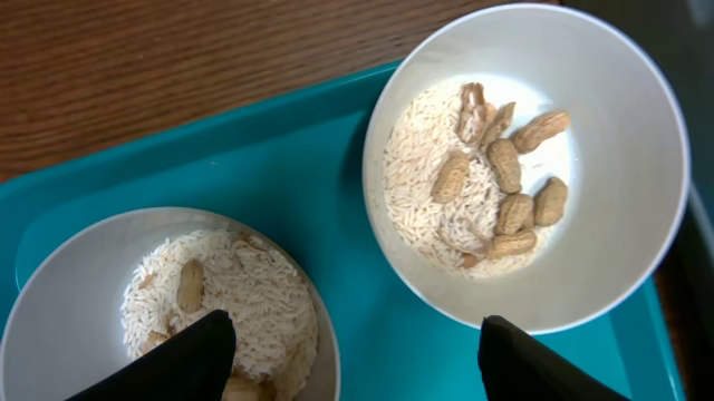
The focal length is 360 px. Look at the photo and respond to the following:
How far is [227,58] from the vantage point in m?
0.175

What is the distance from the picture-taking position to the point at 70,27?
0.172 meters

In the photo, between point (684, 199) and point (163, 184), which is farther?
point (163, 184)

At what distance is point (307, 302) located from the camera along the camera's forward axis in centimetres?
16.6

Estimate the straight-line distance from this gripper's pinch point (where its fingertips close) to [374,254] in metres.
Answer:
0.083

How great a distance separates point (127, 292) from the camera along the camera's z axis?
0.529ft

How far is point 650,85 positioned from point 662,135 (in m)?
0.019

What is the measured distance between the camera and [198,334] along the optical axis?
7.7 cm

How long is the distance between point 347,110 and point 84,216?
0.449 feet

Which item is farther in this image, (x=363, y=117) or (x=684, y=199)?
(x=363, y=117)

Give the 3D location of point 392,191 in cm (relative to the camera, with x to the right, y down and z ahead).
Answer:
(1.5, -0.5, 16.0)

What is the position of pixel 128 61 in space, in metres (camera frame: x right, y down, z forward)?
(-0.111, -0.068, 0.173)

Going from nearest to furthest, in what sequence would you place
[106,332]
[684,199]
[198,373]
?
1. [198,373]
2. [684,199]
3. [106,332]

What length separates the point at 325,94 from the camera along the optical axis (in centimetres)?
16.4

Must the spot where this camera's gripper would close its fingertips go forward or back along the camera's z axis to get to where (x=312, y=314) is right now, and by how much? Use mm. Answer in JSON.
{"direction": "forward", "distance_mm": 71}

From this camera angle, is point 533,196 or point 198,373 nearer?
point 198,373

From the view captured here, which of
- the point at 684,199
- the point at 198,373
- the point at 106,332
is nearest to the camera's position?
the point at 198,373

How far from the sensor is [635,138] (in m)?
0.140

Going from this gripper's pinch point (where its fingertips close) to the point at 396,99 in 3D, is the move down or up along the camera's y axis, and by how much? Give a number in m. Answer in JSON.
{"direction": "up", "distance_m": 0.074}

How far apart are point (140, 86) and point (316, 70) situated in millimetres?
86

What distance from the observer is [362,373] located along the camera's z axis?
7.06 inches

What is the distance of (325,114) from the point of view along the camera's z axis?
0.562 feet

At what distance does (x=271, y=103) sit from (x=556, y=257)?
0.144 metres

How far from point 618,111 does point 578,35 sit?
3.5 cm

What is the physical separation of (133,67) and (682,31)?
0.243 metres

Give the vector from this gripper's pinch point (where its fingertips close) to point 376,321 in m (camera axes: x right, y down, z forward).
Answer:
(0.010, 0.025, 0.084)

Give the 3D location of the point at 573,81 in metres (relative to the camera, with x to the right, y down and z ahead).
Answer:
(0.088, -0.049, 0.147)
